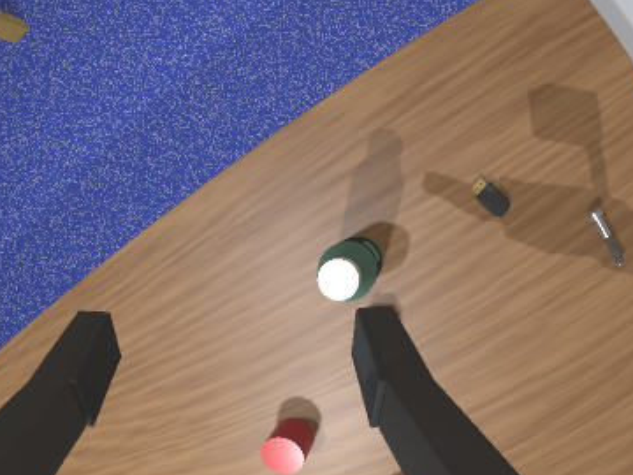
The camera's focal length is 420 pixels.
**Question:** Verify: the bolt near <605, 234> has smaller depth from the camera than the bottle near <345, 271>.
A) Yes B) No
**Answer:** B

**Question:** Depth-wise, the cylinder near <287, 445> or the point at <153, 102>: which comes first?
A) the point at <153, 102> B) the cylinder near <287, 445>
**Answer:** B

**Question:** Tell me if the plug near <491, 197> is nearer to the camera than 0.9 meters.
A) No B) Yes
**Answer:** B

**Question:** Along the viewing direction, how far away is the point at <371, 0>?
A) 0.806 meters B) 1.262 meters
**Answer:** B

**Question:** Need depth of the point at <20, 44> from the camera.
A) 1.638 meters B) 6.770 meters C) 3.330 meters D) 13.760 meters
**Answer:** A

**Question:** How far apart, point to point, are the plug near <491, 197> and the bottle near <345, 271>?
A) 0.174 meters B) 0.084 meters
**Answer:** A

**Question:** Kindly provide the distance between the cylinder near <287, 445> and the bolt near <605, 234>.
A) 0.112 meters B) 0.061 meters C) 0.206 meters D) 0.381 meters
**Answer:** D

